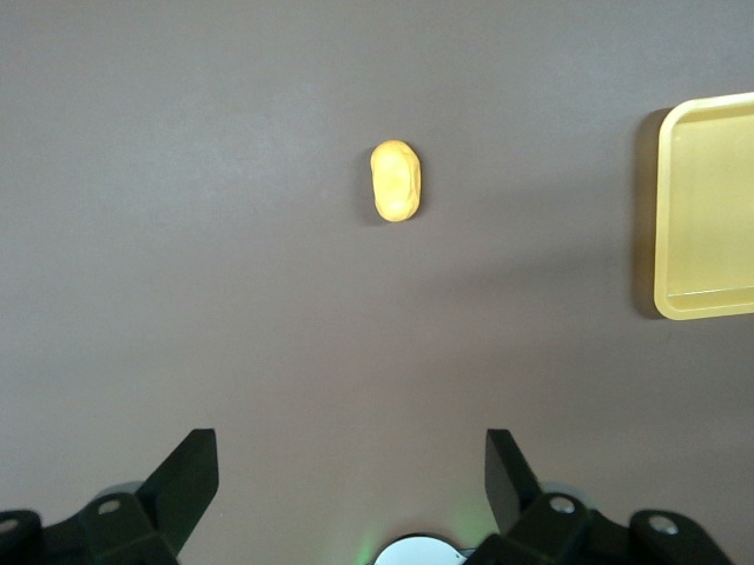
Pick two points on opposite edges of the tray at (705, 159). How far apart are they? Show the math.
True size ~ 25.6 cm
Opposite edges: (703, 99), (703, 317)
Size in the image = 317 - 99 = 218 px
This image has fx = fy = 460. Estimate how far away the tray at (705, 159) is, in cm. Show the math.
Distance = focal length * true size / size in the image = 460 * 25.6 / 218 = 54.0 cm
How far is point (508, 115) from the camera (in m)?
0.538
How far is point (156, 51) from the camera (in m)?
0.536
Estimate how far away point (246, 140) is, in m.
0.558
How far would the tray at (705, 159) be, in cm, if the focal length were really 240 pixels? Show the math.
Distance = focal length * true size / size in the image = 240 * 25.6 / 218 = 28.2 cm
